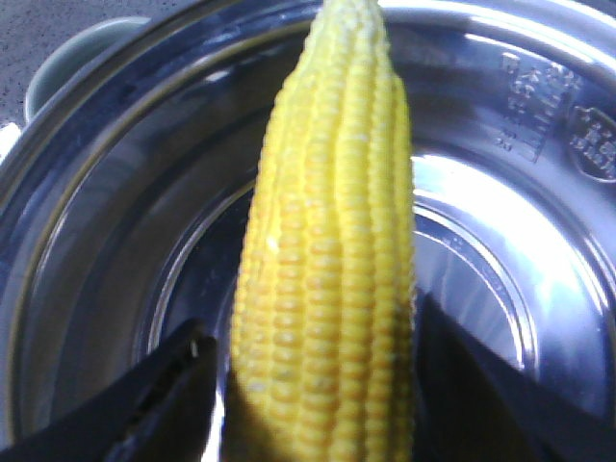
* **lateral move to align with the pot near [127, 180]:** 7.0 cm left
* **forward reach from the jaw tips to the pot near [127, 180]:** 7.5 cm
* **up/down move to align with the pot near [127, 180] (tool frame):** 2.2 cm up
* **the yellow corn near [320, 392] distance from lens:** 8.6 cm
